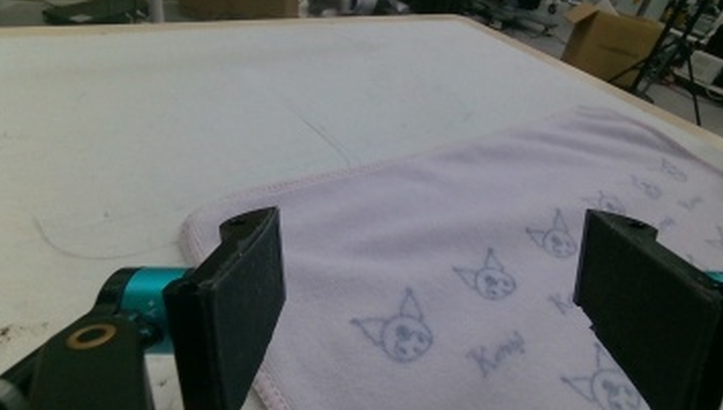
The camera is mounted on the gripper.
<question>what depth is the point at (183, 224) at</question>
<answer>19.3 cm</answer>
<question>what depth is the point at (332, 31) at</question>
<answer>43.0 cm</answer>
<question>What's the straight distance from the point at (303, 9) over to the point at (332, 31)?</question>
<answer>219.5 cm</answer>
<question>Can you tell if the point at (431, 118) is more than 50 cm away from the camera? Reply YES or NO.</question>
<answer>NO</answer>
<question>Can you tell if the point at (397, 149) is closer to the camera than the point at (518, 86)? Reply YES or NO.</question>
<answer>YES</answer>
